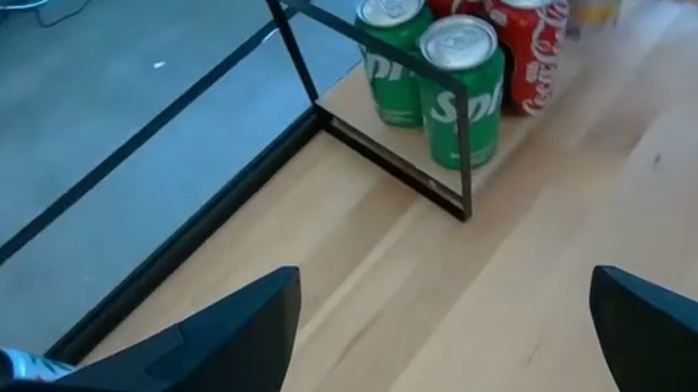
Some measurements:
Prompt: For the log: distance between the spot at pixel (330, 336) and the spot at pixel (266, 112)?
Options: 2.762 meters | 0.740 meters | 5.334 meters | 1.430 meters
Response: 1.430 meters

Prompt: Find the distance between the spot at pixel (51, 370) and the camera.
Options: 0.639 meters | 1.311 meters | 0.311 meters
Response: 0.311 meters

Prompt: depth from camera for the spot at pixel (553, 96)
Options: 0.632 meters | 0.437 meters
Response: 0.437 meters

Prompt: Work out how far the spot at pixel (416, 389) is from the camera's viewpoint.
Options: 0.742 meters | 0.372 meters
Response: 0.372 meters

